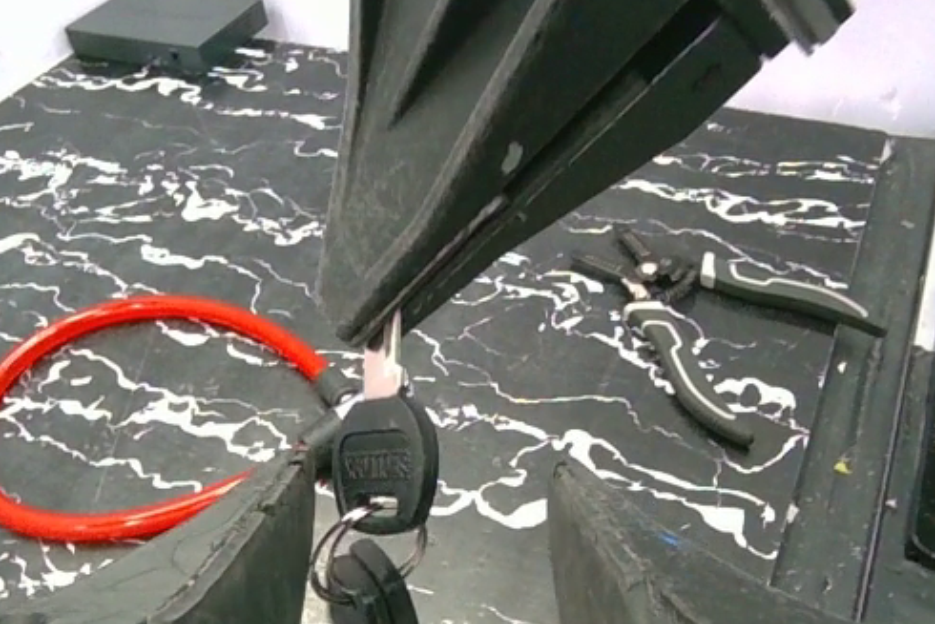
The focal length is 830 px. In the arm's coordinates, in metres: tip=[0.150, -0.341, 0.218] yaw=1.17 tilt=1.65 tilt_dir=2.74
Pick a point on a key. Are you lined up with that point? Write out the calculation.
Key: at (407, 623)
Going straight down, the gripper lands at: (427, 470)
Offset right in the picture ≈ -0.007 m
Offset up in the picture ≈ -0.018 m
Picture right, in the arm's axes = (cos(yaw), sin(yaw)) = (cos(1.17), sin(1.17)) = (0.390, 0.921)
Picture up, in the arm's axes = (-sin(yaw), cos(yaw)) = (-0.921, 0.390)
Move = offset right × picture right + offset up × picture up = -0.007 × (0.390, 0.921) + (-0.018) × (-0.921, 0.390) = (0.014, -0.013) m
New position = tip + move = (0.150, -0.341) + (0.014, -0.013) = (0.164, -0.354) m
Length of the move = √(0.014² + (-0.013)²) = 0.019 m
Lined up (within 0.02 m)? 0.019 < 0.02, so yes
